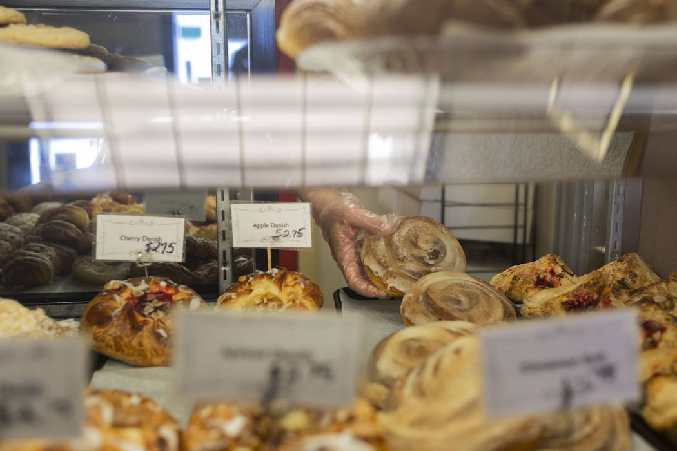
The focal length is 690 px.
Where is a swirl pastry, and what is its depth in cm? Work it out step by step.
Location: (137, 319)
Edge pixels: (90, 335), (198, 296)
Apparent size = √((198 - 90)² + (335 - 296)²) = 115 px
Real size ≈ 10.2 cm
Distance from the camera = focal length · real size / apparent size = 690 · 10.2 / 115 = 61.2 cm
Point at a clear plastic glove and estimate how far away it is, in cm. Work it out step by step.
Location: (347, 233)
Edge pixels: (327, 189), (375, 297)
Apparent size = √((375 - 327)² + (297 - 189)²) = 118 px
Real size ≈ 12.8 cm
Distance from the camera = focal length · real size / apparent size = 690 · 12.8 / 118 = 74.8 cm
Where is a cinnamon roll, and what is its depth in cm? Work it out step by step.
Location: (454, 301)
Edge pixels: (404, 298), (511, 303)
Apparent size = √((511 - 404)² + (303 - 298)²) = 107 px
Real size ≈ 9.7 cm
Distance from the camera = focal length · real size / apparent size = 690 · 9.7 / 107 = 62.6 cm
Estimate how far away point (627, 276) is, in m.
0.686
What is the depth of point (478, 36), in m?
0.406
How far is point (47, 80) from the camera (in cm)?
46.8
